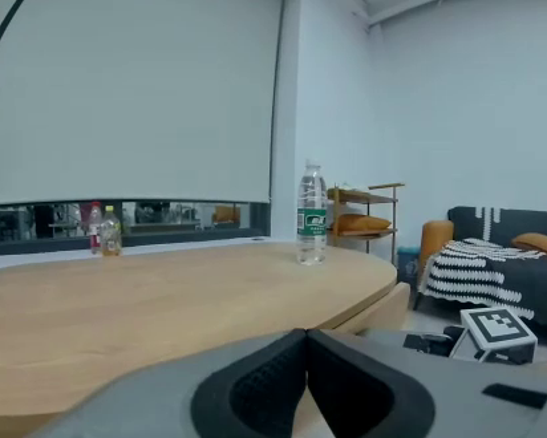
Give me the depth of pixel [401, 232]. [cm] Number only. 158.4
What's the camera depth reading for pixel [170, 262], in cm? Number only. 45.6
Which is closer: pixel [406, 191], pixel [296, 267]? pixel [296, 267]
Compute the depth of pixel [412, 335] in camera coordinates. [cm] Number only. 15.6
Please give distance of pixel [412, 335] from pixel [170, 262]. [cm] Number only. 48.9
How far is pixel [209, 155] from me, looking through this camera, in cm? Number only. 112.0
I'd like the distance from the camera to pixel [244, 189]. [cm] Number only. 125.2
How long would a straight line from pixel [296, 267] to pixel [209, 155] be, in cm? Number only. 94.4
